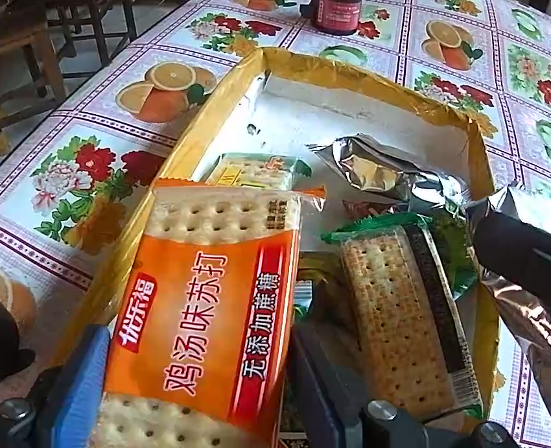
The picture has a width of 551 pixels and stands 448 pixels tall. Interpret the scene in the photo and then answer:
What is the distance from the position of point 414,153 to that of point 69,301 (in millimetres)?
260

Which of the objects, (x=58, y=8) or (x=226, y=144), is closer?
(x=226, y=144)

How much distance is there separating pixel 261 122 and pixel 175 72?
0.332 ft

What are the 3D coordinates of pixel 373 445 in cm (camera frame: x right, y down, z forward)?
(2.2, 4.4, 7.1)

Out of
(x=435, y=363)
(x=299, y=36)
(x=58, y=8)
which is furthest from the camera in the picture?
(x=58, y=8)

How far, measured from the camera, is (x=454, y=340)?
0.508ft

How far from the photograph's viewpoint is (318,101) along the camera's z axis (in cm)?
30.8

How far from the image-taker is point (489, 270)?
11.7 centimetres

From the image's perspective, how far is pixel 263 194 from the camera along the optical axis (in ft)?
0.46

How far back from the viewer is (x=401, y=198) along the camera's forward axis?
0.701 feet

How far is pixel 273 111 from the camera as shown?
0.30 metres

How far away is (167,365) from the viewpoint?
103 millimetres

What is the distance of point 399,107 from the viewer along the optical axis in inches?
11.60

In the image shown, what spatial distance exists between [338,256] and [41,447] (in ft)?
0.52

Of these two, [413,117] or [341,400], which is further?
[413,117]

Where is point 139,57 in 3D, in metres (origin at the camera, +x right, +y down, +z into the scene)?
(-0.123, -0.160, 0.339)
